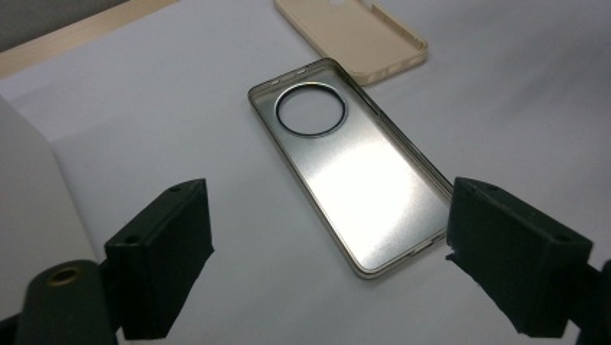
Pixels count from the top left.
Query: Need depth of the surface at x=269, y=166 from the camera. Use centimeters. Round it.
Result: around 22 cm
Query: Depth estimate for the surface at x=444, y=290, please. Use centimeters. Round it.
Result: around 17 cm
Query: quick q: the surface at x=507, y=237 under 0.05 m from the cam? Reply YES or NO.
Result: NO
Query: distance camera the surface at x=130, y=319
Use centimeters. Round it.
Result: around 7 cm
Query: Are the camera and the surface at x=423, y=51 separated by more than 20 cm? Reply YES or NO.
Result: YES
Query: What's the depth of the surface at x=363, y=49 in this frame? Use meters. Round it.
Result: around 0.29 m
